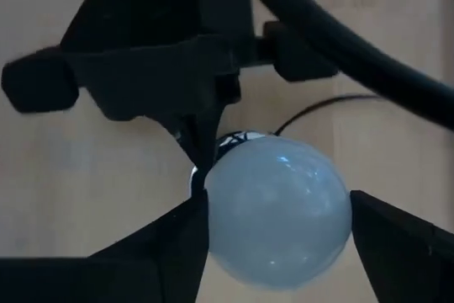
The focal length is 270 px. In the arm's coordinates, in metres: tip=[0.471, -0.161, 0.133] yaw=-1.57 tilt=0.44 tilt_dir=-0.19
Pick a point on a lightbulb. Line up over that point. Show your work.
Lightbulb: pixel (276, 209)
Spot straight below the gripper: (280, 199)
Offset right in the picture ≈ -0.004 m
Offset up in the picture ≈ -0.002 m
Picture right, in the arm's axes = (cos(yaw), sin(yaw)) = (cos(-1.57), sin(-1.57)) = (0.001, -1.000)
Picture up, in the arm's axes = (-sin(yaw), cos(yaw)) = (1.000, 0.001)
Move = offset right * picture right + offset up * picture up = -0.004 * (0.001, -1.000) + (-0.002) * (1.000, 0.001) = (-0.002, 0.004) m
Goal = tip + move = (0.471, -0.161) + (-0.002, 0.004) = (0.469, -0.157) m
Length of the move = sqrt((-0.002)^2 + 0.004^2) = 0.004 m
Lined up to begin with (within 0.02 m)? 0.004 < 0.02, so yes
